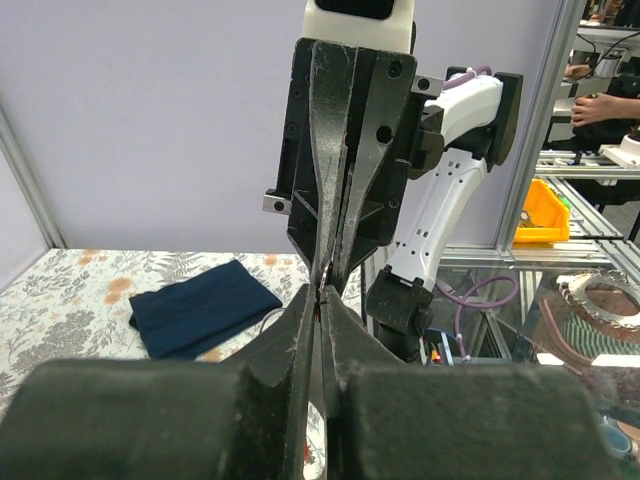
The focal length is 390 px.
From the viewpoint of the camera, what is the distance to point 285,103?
723 mm

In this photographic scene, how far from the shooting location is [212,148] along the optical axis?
78.0 cm

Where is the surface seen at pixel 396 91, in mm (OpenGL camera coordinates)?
(35, 72, -182)

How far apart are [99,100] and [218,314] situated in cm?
47.7

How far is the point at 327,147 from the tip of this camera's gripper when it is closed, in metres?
0.068

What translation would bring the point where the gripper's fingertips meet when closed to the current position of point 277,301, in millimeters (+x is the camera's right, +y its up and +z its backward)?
(-76, -81, -542)

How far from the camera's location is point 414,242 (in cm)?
53.3

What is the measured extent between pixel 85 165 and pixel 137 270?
251 millimetres

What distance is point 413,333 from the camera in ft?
1.731

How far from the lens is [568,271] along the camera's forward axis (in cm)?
78.1

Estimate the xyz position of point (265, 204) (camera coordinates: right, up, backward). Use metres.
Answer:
(-0.033, 0.024, -0.228)

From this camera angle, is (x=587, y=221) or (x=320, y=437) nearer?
(x=320, y=437)

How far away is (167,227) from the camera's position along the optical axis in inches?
34.87

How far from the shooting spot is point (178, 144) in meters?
0.779

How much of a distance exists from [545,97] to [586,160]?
0.739 m

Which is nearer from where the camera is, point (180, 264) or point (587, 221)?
point (180, 264)

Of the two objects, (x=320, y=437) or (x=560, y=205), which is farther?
(x=560, y=205)

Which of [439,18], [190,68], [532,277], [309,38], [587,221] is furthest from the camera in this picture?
[587,221]

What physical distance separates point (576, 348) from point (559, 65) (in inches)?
18.22

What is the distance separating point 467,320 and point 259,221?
473mm

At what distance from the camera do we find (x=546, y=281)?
75.3 cm

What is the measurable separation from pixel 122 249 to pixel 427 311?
2.457 ft

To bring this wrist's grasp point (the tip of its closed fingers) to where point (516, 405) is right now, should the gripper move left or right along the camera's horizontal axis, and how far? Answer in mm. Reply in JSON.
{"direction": "right", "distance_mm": 20}

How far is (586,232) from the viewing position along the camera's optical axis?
0.907 meters

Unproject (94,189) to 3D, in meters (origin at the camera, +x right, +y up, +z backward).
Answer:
(-0.500, 0.122, -0.845)

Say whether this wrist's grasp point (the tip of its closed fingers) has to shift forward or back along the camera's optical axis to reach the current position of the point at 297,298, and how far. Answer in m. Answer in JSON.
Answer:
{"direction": "back", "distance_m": 0.021}

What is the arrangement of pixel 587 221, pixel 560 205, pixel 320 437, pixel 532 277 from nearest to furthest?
1. pixel 320 437
2. pixel 532 277
3. pixel 560 205
4. pixel 587 221
